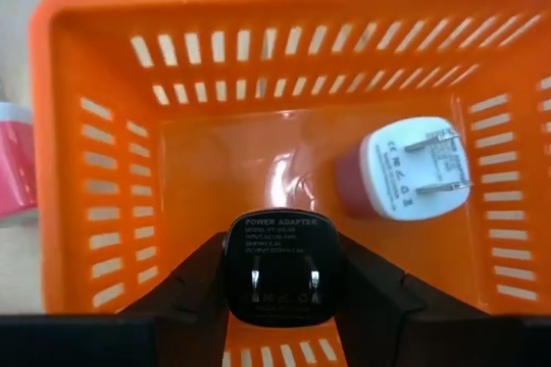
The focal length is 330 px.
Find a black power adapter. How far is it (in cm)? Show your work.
Position in the image: (280, 267)
Edge pixels: (284, 209), (284, 327)
Apparent size = 327 - 209 = 118 px
Physical size ≈ 2.8 cm
Distance from the camera = focal length × physical size / apparent size = 330 × 2.8 / 118 = 7.8 cm
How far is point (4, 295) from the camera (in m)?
0.119
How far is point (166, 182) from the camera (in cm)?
12.2
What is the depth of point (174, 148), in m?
0.123
